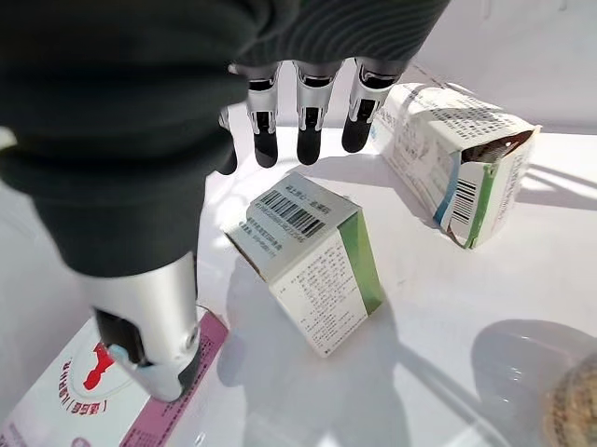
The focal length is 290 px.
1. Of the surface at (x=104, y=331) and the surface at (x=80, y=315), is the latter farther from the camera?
yes
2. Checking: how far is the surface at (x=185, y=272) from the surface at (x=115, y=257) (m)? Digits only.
0.014
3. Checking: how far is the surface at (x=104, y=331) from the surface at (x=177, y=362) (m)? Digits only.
0.019
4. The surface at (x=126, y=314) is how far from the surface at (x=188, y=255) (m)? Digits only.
0.017
